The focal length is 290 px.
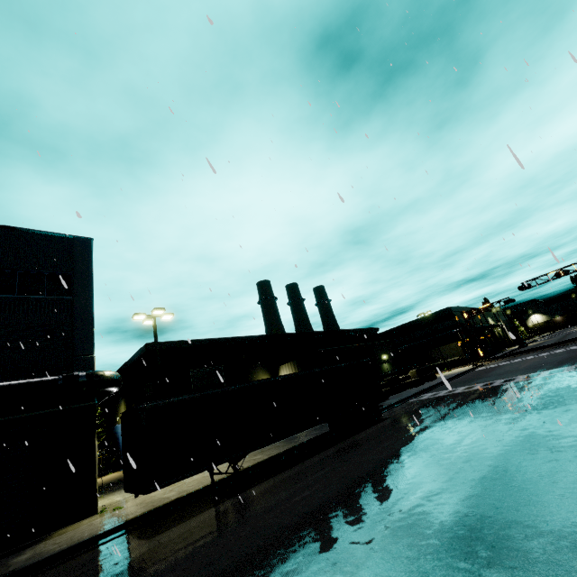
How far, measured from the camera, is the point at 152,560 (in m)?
7.42

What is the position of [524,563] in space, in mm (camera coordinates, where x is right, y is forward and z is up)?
(3278, 4012, -3830)

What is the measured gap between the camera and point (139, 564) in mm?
7375

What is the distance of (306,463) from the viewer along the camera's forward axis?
42.9ft

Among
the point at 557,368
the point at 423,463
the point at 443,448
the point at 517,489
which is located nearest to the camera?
the point at 517,489

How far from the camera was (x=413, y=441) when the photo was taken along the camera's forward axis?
39.0 ft

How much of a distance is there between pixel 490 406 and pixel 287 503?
38.2 ft

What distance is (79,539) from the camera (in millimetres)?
10016

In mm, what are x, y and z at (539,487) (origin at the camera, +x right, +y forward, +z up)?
(5082, 5840, -4024)

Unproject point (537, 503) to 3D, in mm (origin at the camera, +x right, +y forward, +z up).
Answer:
(4594, 5316, -3962)

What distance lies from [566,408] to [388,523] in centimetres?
926

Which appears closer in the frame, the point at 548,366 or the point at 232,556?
the point at 232,556

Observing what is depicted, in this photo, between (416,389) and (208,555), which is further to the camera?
(416,389)

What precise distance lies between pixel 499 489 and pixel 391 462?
4.28m

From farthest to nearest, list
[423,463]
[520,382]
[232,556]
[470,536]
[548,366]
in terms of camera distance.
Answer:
[548,366] → [520,382] → [423,463] → [232,556] → [470,536]

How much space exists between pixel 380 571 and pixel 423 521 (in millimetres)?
1634

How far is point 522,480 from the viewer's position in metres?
6.32

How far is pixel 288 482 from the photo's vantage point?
10.9m

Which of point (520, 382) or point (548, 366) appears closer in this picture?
point (520, 382)

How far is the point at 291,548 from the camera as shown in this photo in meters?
6.12

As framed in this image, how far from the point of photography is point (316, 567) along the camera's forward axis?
5.23 meters

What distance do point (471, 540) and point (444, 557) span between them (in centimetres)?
61

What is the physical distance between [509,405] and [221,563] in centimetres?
1386
